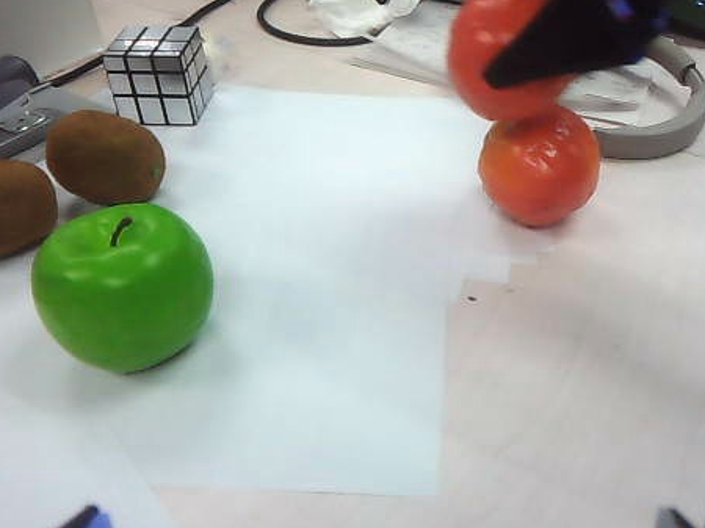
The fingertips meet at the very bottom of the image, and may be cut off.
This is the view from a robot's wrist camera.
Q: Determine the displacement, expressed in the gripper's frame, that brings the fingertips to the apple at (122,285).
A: left by 5.5 inches, down by 3.8 inches, forward by 8.0 inches
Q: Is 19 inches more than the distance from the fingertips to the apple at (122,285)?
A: yes
